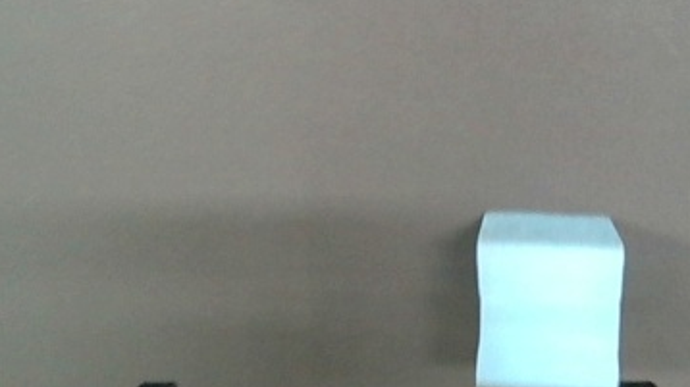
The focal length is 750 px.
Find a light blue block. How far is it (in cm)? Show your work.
Location: (550, 266)
Opposite edges: (480, 302), (619, 307)
Size in pixels = √((619 - 480)² + (307 - 302)²) = 139 px
True size ≈ 5.6 cm
Depth = focal length · true size / size in pixels = 750 · 5.6 / 139 = 30.2 cm
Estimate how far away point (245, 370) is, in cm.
38.8
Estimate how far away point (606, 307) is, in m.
0.298
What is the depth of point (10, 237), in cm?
39.5
